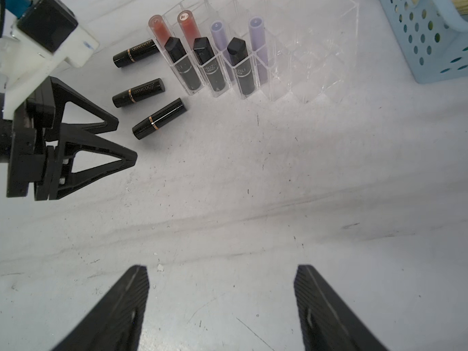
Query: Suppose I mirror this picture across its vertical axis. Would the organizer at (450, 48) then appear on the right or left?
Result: left
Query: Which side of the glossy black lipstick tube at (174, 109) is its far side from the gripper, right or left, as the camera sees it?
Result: left
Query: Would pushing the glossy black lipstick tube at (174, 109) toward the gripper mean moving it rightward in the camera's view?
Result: yes
